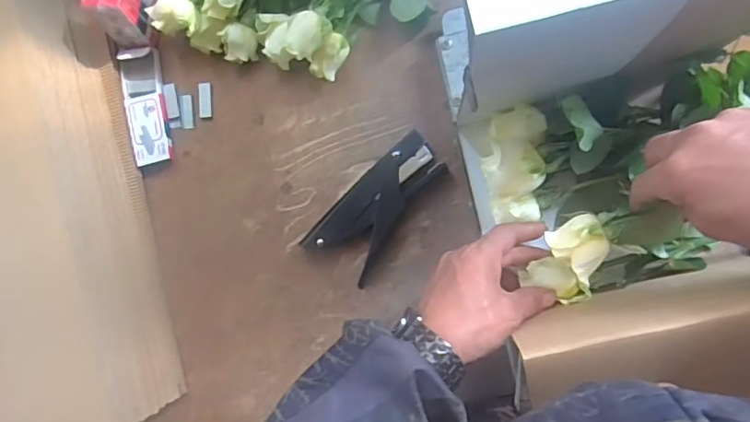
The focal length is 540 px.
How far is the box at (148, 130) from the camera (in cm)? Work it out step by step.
Edge pixels: (142, 96), (155, 163)
True size ≈ 7.0 cm
Size in the image = √((155 - 142)² + (163 - 96)²) = 68 px
Distance = focal length × true size / size in the image = 540 × 7.0 / 68 = 55.6 cm
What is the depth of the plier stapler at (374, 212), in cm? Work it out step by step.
Edge pixels: (415, 129), (329, 248)
True size ≈ 14.1 cm
Size in the image = √((415 - 329)² + (248 - 129)²) = 147 px
Distance = focal length × true size / size in the image = 540 × 14.1 / 147 = 51.8 cm
